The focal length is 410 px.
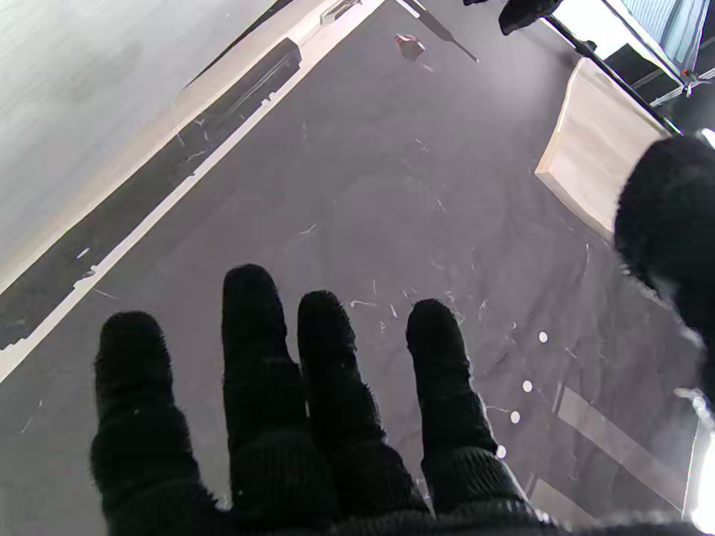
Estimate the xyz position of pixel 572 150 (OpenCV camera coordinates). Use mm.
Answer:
(471, -257, 867)

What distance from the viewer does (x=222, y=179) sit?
0.559 metres

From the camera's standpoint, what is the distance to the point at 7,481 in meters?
0.409

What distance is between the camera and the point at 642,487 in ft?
2.242

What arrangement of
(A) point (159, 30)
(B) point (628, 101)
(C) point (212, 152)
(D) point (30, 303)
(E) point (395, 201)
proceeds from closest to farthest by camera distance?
(A) point (159, 30) → (D) point (30, 303) → (C) point (212, 152) → (E) point (395, 201) → (B) point (628, 101)

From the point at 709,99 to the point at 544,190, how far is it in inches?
139.74

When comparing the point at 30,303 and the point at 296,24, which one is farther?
the point at 296,24

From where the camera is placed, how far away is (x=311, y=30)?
681 mm

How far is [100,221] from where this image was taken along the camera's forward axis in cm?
49.2

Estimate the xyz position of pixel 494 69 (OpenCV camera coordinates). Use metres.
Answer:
(0.290, -0.420, 0.847)

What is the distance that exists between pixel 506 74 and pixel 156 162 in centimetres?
72.2

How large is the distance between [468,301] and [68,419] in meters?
0.540

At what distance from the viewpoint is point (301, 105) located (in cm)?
63.4

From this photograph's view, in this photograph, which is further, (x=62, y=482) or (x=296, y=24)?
(x=296, y=24)

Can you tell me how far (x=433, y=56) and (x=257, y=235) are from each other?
514 millimetres

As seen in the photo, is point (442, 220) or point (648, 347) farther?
point (648, 347)

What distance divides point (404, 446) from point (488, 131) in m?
0.592

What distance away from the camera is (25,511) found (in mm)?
407

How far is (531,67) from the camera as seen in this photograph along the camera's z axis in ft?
2.965

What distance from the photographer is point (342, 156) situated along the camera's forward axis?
2.093ft

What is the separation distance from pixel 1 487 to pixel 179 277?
263 mm

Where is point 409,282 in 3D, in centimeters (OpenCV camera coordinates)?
(8.0, 2.2, 62.2)

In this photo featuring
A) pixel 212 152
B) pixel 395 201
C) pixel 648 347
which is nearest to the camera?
pixel 212 152
